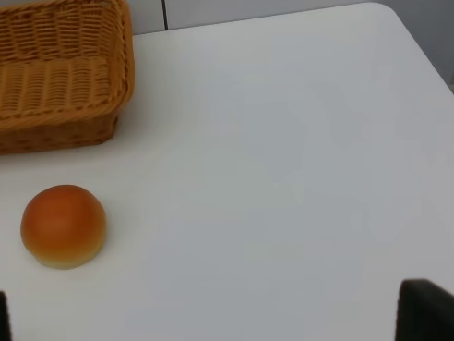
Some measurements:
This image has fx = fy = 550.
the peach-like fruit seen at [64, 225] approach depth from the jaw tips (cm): 27.6
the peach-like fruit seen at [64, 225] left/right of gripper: left
